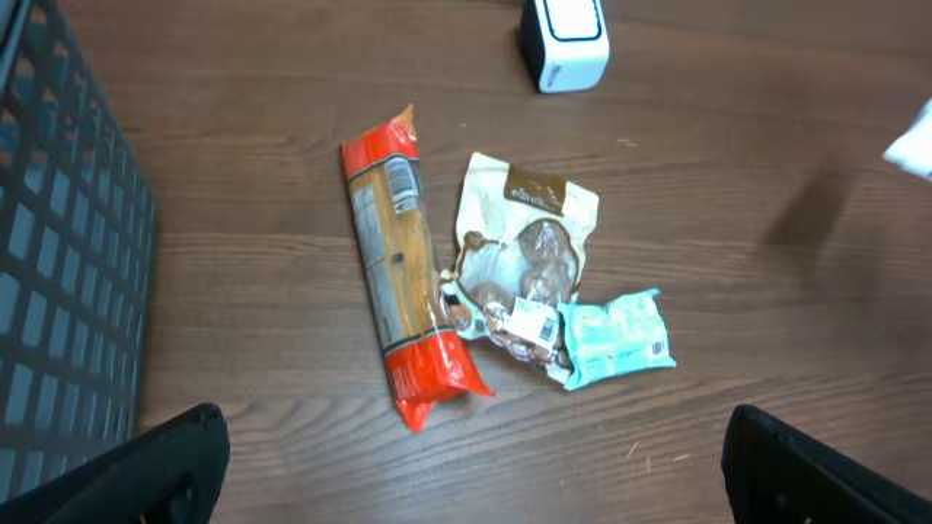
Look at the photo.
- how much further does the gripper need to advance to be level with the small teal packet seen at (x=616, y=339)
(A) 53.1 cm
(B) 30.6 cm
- (B) 30.6 cm
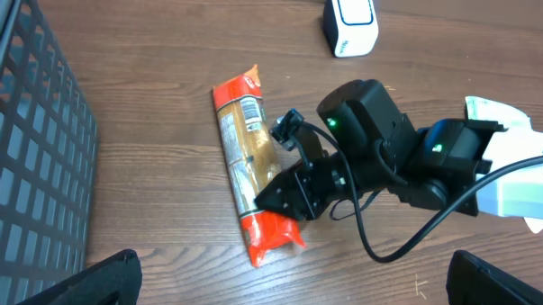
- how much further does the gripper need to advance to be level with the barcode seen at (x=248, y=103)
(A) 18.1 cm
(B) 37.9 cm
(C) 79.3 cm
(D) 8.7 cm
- (B) 37.9 cm
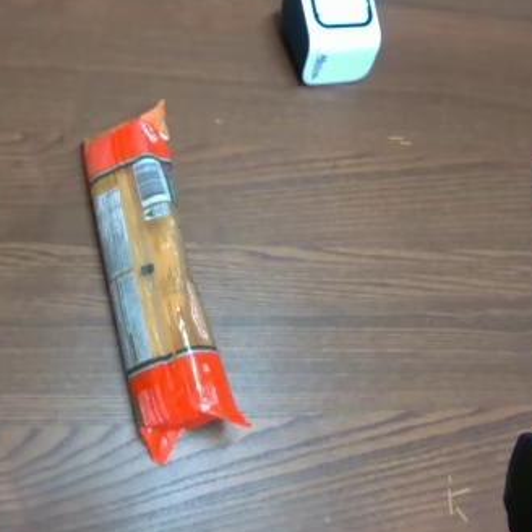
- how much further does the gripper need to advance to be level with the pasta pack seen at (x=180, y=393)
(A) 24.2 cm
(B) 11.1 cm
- (A) 24.2 cm
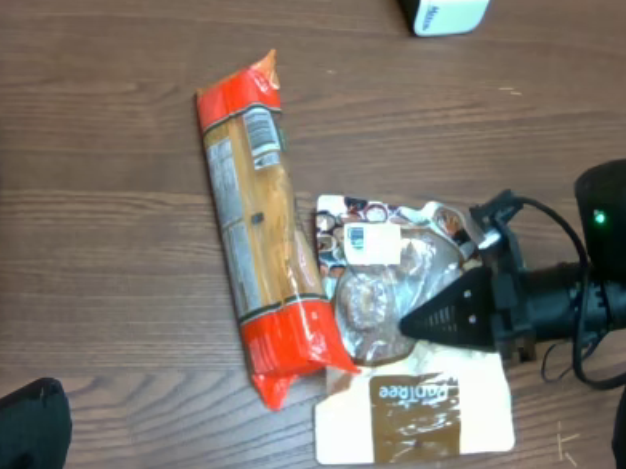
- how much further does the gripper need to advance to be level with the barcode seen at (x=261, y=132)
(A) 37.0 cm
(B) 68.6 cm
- (A) 37.0 cm
